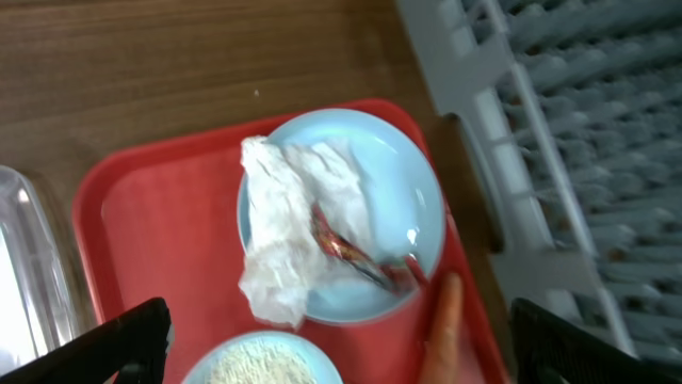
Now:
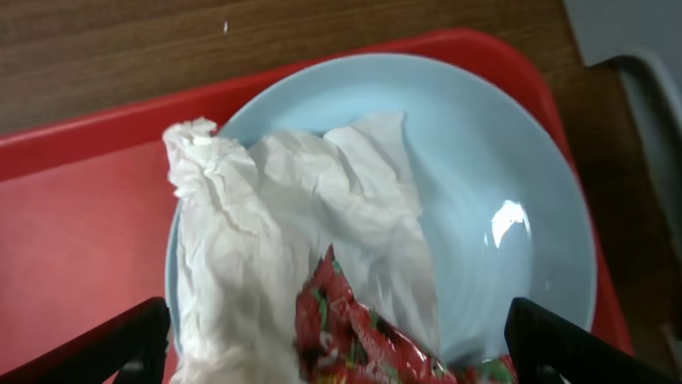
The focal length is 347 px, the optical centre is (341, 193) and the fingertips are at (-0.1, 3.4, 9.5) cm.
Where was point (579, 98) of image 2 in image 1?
[434, 134]
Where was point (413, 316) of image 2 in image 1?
[358, 234]
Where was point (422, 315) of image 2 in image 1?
[362, 234]
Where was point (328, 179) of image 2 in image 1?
[315, 165]
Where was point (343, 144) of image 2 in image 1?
[321, 150]
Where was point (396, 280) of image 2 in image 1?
[349, 216]
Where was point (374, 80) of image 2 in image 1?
[335, 121]
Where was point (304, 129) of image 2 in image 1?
[301, 143]
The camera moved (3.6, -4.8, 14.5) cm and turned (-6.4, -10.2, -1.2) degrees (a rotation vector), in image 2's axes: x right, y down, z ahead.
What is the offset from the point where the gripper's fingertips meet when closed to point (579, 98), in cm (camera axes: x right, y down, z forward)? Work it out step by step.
In image 1: (434, 134)
Lens distortion: small
With the camera's turn undone = (434, 134) rotated by (6.4, 10.2, 1.2) degrees = (510, 90)
Disparity in x = 510 - 579 = -69 px
Pixels from centre = 510 - 341 = 169 px
Depth = (focal length * move right - pixels from centre * move ahead) / disparity = (347 * 3.6 - 169 * 14.5) / (-69) = (1249.2 - 2450.5) / (-69) = -1201.3 / (-69) = 17.4 cm
Right of the camera: about 12.1 cm
Down from the camera: about -4.8 cm
From the fingertips = (right, down, depth) - fingertips = (12.1, -4.8, 17.4) - (-0.1, 3.4, 9.5) = (12.2, -8.2, 7.9) cm
Between the fingers? no
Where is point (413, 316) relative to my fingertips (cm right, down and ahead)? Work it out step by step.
In image 1: (358, 234)
Lens distortion: small
With the camera's turn undone = (358, 234) rotated by (6.4, 10.2, 1.2) degrees = (420, 196)
Disparity in y = 196 - 316 = -120 px
Pixels from centre = 196 - 193 = 3 px
Depth = (focal length * move down - pixels from centre * move ahead) / disparity = (347 * (-4.8) - 3 * 14.5) / (-120) = (-1665.6 - 43.5) / (-120) = -1709.1 / (-120) = 14.2 cm
Right of the camera = (x - centre x) * depth / focal length = (413 - 341) * 14.2 / 347 = 2.9 cm
Down from the camera = (y - centre y) * depth / focal length = (316 - 193) * 14.2 / 347 = 5.0 cm
From the fingertips = (right, down, depth) - fingertips = (2.9, 5.0, 14.2) - (-0.1, 3.4, 9.5) = (3.0, 1.6, 4.7) cm
Between the fingers? no
